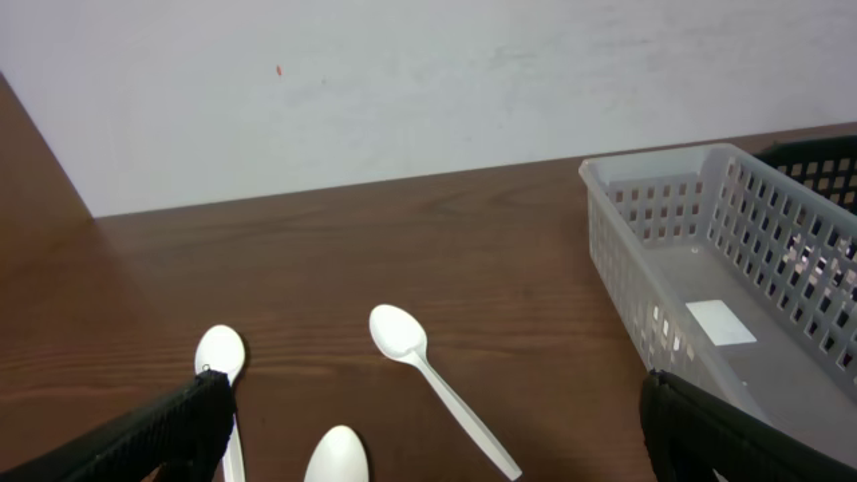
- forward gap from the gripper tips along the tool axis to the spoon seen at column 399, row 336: 19.4 centimeters
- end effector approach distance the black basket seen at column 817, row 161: 27.0 centimeters
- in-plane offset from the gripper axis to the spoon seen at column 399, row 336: left: 2.4 centimeters, down: 13.8 centimeters
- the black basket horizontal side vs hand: right
